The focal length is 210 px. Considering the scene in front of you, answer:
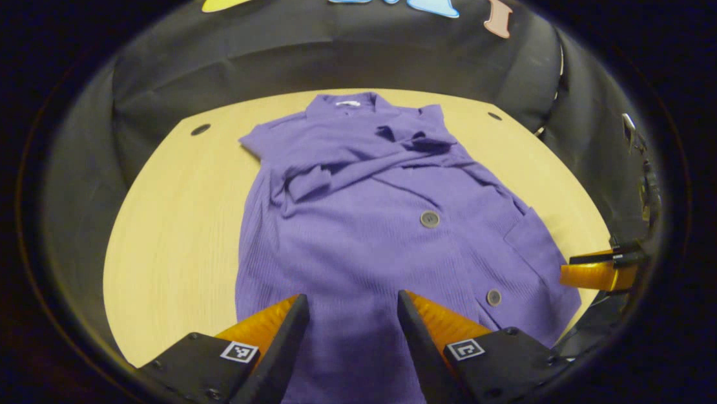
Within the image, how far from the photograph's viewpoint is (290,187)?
0.221 meters

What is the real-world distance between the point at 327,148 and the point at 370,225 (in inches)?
4.71

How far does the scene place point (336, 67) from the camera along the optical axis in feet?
1.566

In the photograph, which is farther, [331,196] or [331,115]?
[331,115]

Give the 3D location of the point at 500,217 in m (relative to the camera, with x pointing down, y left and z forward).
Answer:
(0.021, -0.187, 0.224)

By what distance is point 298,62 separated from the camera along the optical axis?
442 millimetres

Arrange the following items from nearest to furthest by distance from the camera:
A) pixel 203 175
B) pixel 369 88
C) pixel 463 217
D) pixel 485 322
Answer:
pixel 485 322
pixel 463 217
pixel 203 175
pixel 369 88

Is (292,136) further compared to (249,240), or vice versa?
(292,136)

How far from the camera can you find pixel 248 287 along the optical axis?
150 millimetres

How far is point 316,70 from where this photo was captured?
1.562ft

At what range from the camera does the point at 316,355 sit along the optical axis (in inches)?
4.67

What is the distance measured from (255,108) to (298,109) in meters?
0.141

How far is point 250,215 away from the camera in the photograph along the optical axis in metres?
0.193

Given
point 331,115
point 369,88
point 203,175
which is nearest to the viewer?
point 203,175

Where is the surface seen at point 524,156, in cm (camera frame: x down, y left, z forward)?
(-13.0, -40.0, 36.9)

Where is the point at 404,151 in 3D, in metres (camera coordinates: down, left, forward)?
(-0.080, -0.064, 0.276)

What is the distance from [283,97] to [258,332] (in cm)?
61.4

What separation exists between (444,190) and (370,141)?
0.129m

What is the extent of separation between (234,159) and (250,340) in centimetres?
31.2

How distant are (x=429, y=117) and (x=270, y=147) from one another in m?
0.304

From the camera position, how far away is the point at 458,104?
0.536 metres

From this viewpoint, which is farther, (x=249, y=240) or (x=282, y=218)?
(x=282, y=218)

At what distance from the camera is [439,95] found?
577 millimetres
